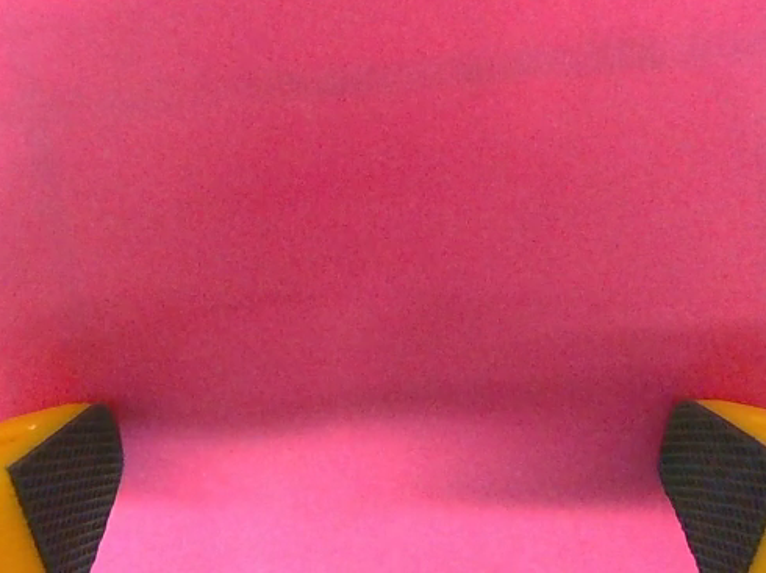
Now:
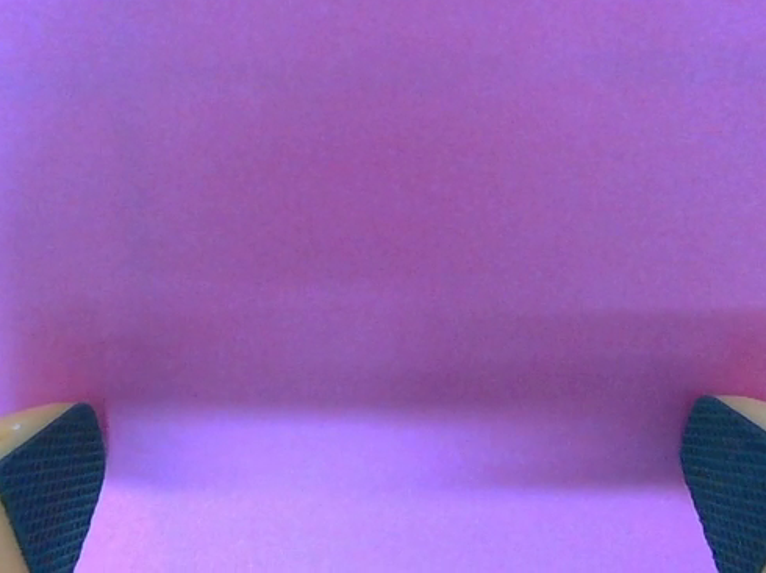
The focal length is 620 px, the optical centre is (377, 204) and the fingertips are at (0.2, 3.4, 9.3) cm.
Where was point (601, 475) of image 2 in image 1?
[584, 488]
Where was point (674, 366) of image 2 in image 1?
[649, 374]
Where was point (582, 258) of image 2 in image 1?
[549, 268]
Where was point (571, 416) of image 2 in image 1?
[548, 429]
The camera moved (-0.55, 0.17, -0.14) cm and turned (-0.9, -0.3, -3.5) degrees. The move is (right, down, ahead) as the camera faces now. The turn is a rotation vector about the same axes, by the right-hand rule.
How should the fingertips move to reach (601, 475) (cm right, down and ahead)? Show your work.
Match in image 1: (584, 488)
Lens distortion: small
With the camera's turn undone = (584, 488) rotated by (0.9, 0.3, 3.5) degrees = (569, 489)
Shift in x = 569 - 601 = -32 px
Pixels from centre = 569 - 377 = 192 px
Depth = (focal length * move right - pixels from centre * move ahead) / shift = (620 * (-0.55) - 192 * (-0.14)) / (-32) = (-341 - (-26.88)) / (-32) = -314.12 / (-32) = 9.8 cm
Right of the camera = (x - centre x) * depth / focal length = (601 - 377) * 9.8 / 620 = 3.5 cm
Down from the camera = (y - centre y) * depth / focal length = (475 - 204) * 9.8 / 620 = 4.3 cm
Offset = (right, down, depth) - fingertips = (3.5, 4.3, 9.8) - (0.2, 3.4, 9.3) = (3.3, 0.9, 0.5) cm
Between the fingers? maybe
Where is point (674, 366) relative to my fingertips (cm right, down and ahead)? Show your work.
Match in image 1: (649, 374)
Lens distortion: small
With the camera's turn undone = (649, 374) rotated by (0.9, 0.3, 3.5) degrees = (641, 380)
Shift in x = 641 - 674 = -33 px
Pixels from centre = 641 - 377 = 264 px
Depth = (focal length * move right - pixels from centre * move ahead) / shift = (620 * (-0.55) - 264 * (-0.14)) / (-33) = (-341 - (-36.96)) / (-33) = -304.04 / (-33) = 9.2 cm
Right of the camera = (x - centre x) * depth / focal length = (674 - 377) * 9.2 / 620 = 4.4 cm
Down from the camera = (y - centre y) * depth / focal length = (366 - 204) * 9.2 / 620 = 2.4 cm
Offset = (right, down, depth) - fingertips = (4.4, 2.4, 9.2) - (0.2, 3.4, 9.3) = (4.2, -1.0, -0.1) cm
Between the fingers? maybe
